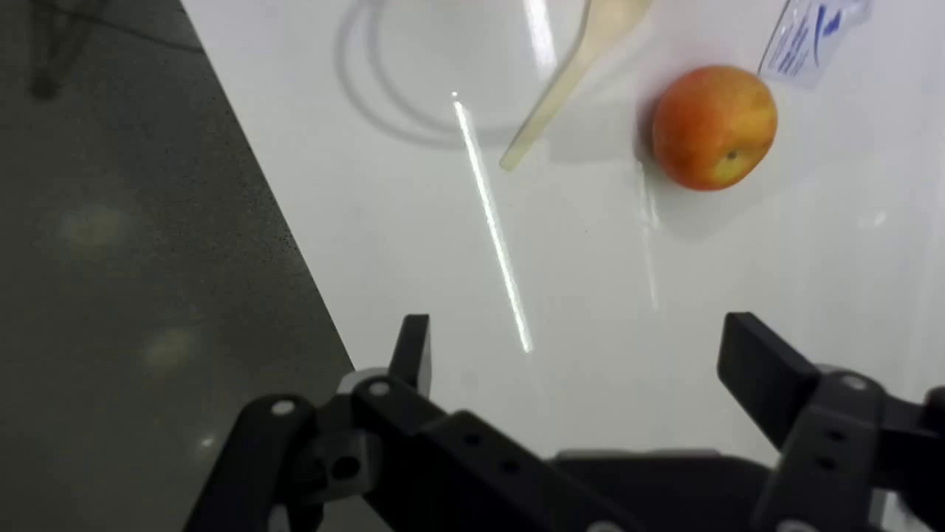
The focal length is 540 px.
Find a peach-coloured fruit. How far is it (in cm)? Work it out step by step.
Position in the image: (713, 128)
Edge pixels: (669, 83), (754, 168)
Size in pixels = √((754 - 669)² + (168 - 83)²) = 120 px
True size ≈ 7.6 cm
Distance from the camera = focal length · true size / size in pixels = 540 · 7.6 / 120 = 34.2 cm
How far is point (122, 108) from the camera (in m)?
1.145
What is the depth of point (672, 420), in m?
0.521
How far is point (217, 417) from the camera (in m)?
1.527
